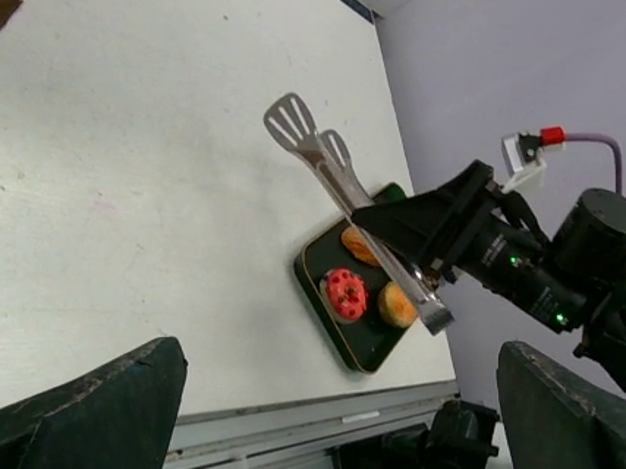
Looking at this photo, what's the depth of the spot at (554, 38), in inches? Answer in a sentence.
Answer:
The z-distance from the camera to the spot at (554, 38) is 36.0 inches.
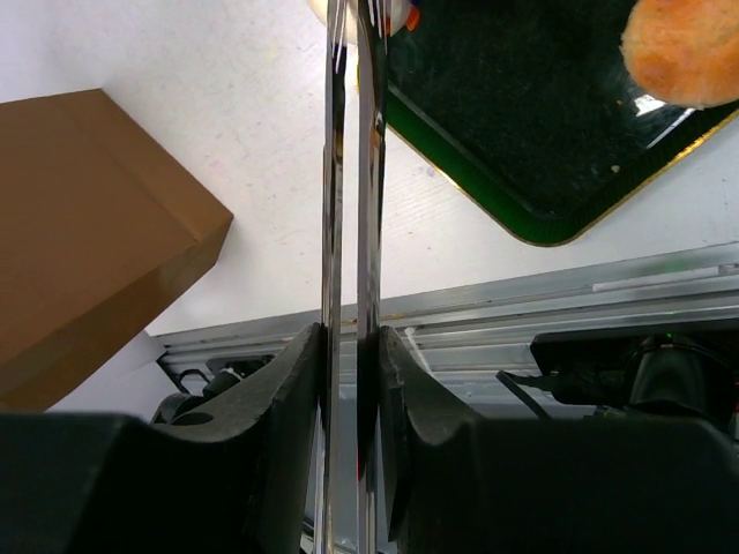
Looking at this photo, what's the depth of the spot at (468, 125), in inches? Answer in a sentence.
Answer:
The z-distance from the camera to the spot at (468, 125) is 11.7 inches.
